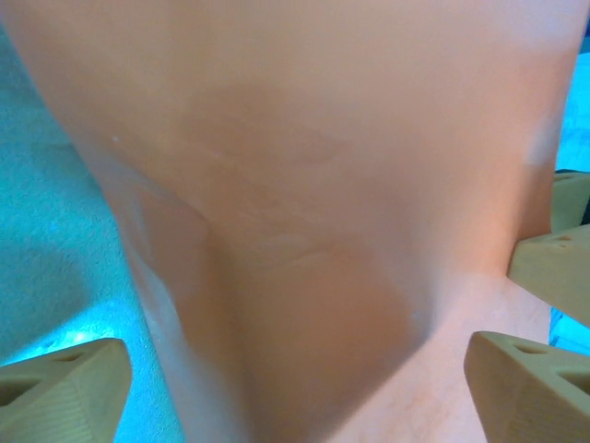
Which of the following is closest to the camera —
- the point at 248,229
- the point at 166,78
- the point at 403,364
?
the point at 166,78

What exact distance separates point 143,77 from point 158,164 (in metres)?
0.02

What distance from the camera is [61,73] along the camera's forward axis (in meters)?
0.08

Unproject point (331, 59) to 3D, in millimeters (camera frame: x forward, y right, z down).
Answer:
(102, 11, -45)

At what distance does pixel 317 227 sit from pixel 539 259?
0.08 metres

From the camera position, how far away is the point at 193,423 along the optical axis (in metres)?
0.14

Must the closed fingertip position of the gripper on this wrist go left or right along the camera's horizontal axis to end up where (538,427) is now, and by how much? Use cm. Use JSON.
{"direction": "right", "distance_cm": 4.6}

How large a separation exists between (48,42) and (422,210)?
110 millimetres

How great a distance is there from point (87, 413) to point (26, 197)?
53 millimetres

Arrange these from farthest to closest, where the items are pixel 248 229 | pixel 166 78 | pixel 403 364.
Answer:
pixel 403 364
pixel 248 229
pixel 166 78

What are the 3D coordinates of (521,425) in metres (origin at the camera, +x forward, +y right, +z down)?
(0.073, 0.047, 0.042)

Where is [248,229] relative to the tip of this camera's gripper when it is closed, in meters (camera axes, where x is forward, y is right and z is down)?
(0.015, -0.014, -0.031)

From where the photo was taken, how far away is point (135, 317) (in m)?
0.12

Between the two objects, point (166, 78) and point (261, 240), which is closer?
point (166, 78)

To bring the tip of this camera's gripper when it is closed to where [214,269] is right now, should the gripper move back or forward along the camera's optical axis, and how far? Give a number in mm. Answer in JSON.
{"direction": "forward", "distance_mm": 20}

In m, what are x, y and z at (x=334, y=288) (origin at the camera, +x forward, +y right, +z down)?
(0.119, 0.014, 0.023)

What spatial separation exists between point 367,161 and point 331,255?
0.03 m

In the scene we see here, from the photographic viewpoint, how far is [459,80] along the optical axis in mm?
111

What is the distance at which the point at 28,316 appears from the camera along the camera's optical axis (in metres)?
0.10

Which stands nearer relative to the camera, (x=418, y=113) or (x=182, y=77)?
(x=182, y=77)

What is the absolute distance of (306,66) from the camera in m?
0.10

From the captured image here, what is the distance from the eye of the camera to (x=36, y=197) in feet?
0.29

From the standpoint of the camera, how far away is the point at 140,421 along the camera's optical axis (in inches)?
4.89

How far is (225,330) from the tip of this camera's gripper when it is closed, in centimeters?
3.6

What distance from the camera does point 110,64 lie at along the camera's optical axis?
8.1 cm

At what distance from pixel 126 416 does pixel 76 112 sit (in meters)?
0.10

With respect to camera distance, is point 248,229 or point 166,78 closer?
point 166,78
